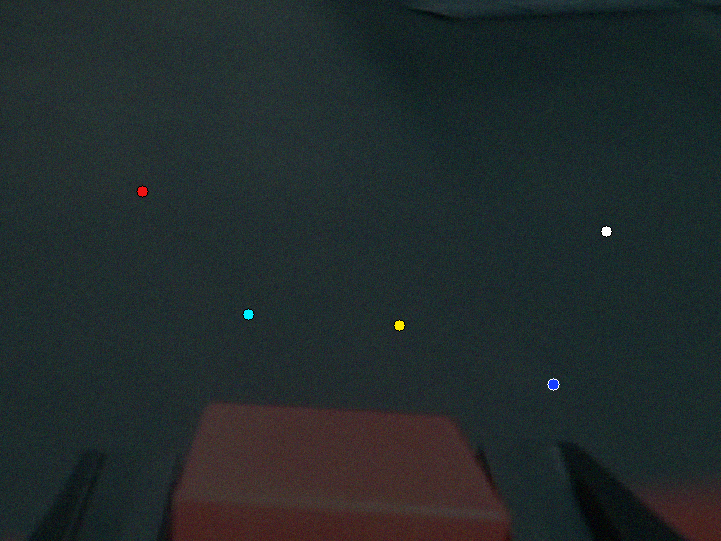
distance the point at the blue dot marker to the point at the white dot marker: 16.3 cm
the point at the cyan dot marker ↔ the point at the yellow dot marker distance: 7.8 cm
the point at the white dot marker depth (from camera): 56.5 cm
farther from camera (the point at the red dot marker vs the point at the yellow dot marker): the point at the red dot marker
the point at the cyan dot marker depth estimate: 46.7 cm
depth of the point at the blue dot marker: 43.5 cm
